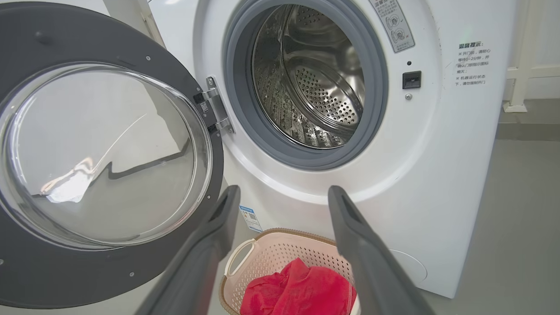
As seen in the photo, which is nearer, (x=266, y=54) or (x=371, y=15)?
(x=371, y=15)

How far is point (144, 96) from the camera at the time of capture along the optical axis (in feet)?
1.255

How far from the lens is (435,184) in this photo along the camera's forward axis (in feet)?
1.012

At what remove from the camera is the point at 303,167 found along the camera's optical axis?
0.462 metres

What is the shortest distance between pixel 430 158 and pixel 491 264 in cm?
36.1

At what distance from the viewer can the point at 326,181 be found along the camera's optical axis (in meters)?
0.447

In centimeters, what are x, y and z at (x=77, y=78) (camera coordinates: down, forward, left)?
(-11.4, 30.3, 29.3)

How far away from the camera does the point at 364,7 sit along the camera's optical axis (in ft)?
0.862

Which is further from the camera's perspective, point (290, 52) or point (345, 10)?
point (290, 52)

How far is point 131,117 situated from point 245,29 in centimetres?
24.8

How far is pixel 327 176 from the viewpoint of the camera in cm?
44.1

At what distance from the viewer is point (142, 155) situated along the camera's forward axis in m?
0.397

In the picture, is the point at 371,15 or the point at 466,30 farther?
the point at 371,15

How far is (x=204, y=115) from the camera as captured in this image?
1.529 feet

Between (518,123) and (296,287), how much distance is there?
35.83 inches

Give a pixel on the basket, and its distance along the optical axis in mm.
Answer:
(268, 256), 534 mm

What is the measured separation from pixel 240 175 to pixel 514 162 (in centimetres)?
84.8

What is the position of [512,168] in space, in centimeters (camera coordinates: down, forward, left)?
(3.5, 65.3, -71.0)
